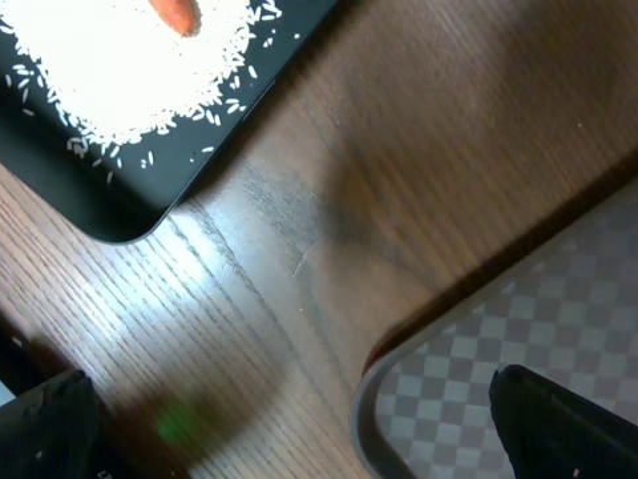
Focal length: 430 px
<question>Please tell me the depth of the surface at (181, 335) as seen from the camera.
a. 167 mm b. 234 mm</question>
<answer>b.</answer>
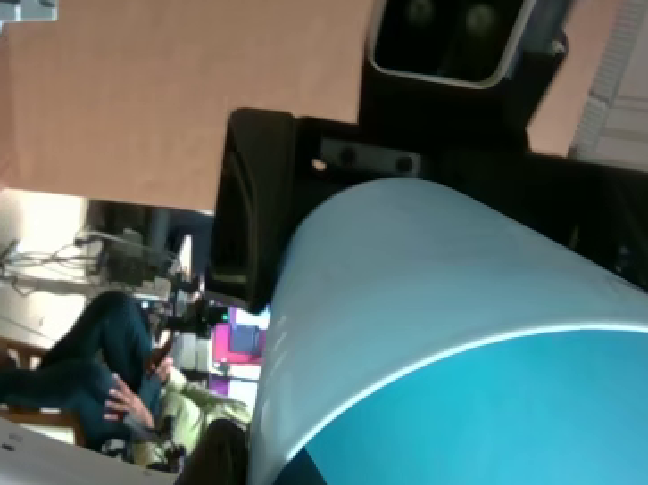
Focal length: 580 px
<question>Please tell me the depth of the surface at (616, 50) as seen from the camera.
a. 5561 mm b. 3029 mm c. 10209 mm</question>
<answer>b.</answer>
